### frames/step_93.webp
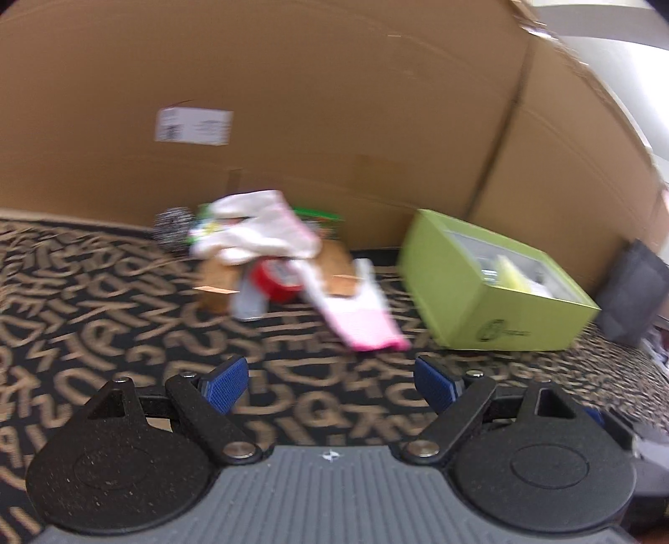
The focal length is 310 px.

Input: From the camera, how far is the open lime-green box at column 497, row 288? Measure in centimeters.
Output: About 25.8 centimetres.
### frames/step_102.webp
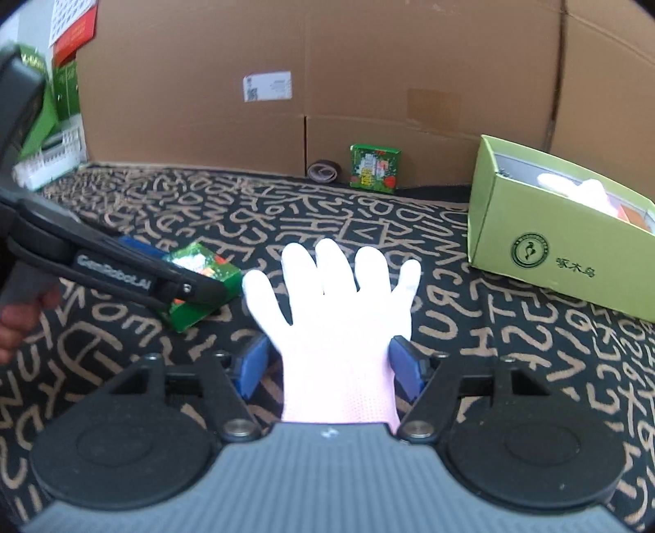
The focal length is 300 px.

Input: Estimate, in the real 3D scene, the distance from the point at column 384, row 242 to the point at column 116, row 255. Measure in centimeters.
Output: I get 22.6 centimetres.
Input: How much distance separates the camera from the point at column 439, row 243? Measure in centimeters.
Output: Approximately 28.1 centimetres.
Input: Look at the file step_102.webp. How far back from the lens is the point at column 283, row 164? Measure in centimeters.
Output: About 43.9 centimetres from the camera.
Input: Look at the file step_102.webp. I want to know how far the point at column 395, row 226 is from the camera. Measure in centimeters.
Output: Its depth is about 30.6 centimetres.
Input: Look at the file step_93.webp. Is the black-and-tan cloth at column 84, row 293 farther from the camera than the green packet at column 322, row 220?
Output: no
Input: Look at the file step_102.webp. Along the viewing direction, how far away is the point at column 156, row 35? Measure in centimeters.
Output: Looks like 35.9 centimetres.
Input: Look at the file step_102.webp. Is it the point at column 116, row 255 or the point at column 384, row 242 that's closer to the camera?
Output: The point at column 116, row 255 sits closer.
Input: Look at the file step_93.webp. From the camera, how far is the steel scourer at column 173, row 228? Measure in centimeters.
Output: 29.5 centimetres or so.
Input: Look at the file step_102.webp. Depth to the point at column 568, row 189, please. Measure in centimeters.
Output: About 21.9 centimetres from the camera.
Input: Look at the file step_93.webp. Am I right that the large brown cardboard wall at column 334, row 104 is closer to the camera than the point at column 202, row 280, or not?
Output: no
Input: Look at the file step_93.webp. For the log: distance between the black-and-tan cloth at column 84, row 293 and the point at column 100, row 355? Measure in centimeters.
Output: It's about 7.9 centimetres.
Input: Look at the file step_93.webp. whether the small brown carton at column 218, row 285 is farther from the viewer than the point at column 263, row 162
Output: no
